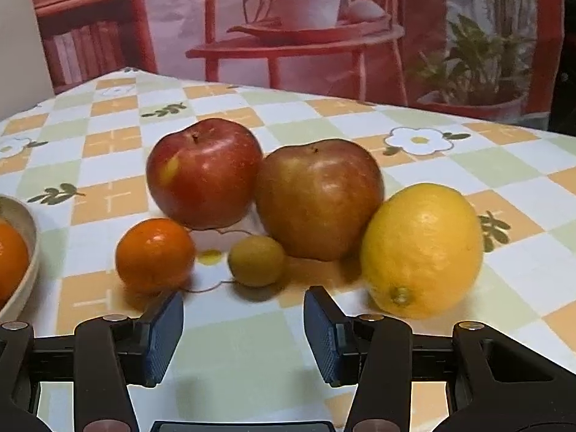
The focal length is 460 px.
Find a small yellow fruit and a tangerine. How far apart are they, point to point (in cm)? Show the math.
Small yellow fruit: at (255, 260), depth: about 21.2 cm
Tangerine: at (156, 252), depth: about 21.1 cm
Offset across the image: about 4.6 cm
Depth offset = 21.2 - 21.1 = 0.1 cm
Total distance = sqrt(offset across the image^2 + depth offset^2) = sqrt(4.6^2 + 0.1^2) = 4.6 cm
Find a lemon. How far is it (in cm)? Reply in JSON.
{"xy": [422, 241], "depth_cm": 16.8}
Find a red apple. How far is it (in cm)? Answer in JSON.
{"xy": [200, 172], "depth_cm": 23.6}
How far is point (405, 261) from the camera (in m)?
0.167
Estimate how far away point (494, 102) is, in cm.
101.5
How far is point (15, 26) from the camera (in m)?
1.011
